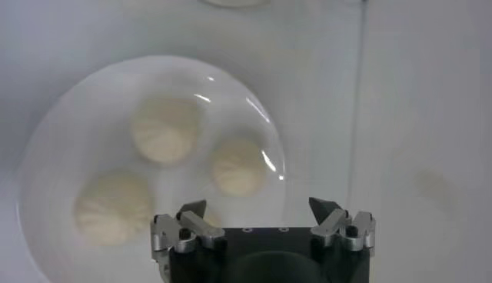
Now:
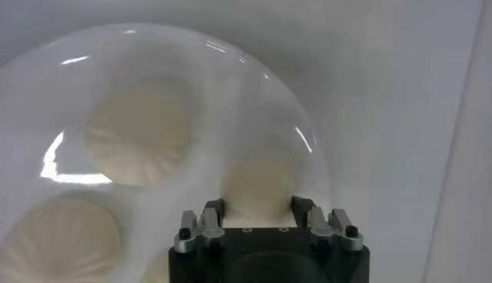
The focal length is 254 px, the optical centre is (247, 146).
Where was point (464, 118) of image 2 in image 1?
[360, 119]
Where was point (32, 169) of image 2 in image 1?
[90, 153]
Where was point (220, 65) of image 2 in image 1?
[216, 84]
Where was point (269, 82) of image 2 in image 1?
[247, 95]
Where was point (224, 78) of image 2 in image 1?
[219, 91]
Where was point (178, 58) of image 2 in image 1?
[190, 78]
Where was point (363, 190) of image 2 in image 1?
[306, 166]
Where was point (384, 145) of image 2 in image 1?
[316, 136]
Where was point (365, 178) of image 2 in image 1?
[306, 158]
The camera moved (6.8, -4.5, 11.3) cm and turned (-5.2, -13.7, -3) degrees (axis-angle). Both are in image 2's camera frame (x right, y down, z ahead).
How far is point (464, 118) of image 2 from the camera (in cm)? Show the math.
Match in image 1: (360, 119)
Lens distortion: small
With the camera's turn undone = (360, 119) rotated by (5.2, 13.7, 3) degrees = (448, 98)
Shift in y = 98 - 118 = -20 px
Pixels from centre = 98 - 146 = -48 px
Depth = (focal length * move down - pixels from centre * move ahead) / shift = (254 * (-4.5) - (-48) * 11.3) / (-20) = (-1143 - (-542.4)) / (-20) = -600.6 / (-20) = 30.0 cm
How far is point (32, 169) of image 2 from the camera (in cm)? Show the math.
Match in image 1: (90, 153)
Lens distortion: small
With the camera's turn undone = (90, 153) rotated by (5.2, 13.7, 3) degrees = (165, 124)
Shift in x = 165 - 32 = 133 px
Pixels from centre = 165 - 247 = -82 px
Depth = (focal length * move right - pixels from centre * move ahead) / shift = (254 * 6.8 - (-82) * 11.3) / 133 = (1727.2 - (-926.6)) / 133 = 2653.8 / 133 = 20.0 cm
